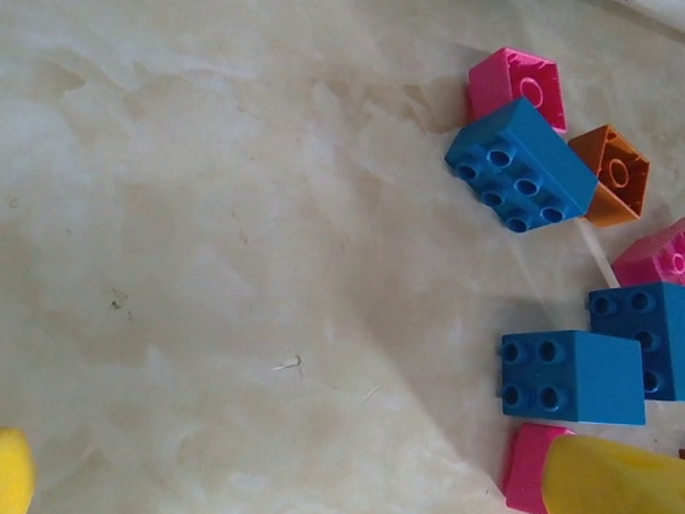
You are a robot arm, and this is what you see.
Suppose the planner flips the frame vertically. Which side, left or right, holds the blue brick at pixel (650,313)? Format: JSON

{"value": "right"}

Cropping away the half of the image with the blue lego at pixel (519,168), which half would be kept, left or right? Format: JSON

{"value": "left"}

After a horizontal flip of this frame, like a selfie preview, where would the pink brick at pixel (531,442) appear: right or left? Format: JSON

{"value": "left"}

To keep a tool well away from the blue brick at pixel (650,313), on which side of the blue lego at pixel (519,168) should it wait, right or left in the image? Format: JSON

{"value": "left"}

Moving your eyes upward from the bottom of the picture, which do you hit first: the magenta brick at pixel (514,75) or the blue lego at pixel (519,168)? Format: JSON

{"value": "the blue lego"}

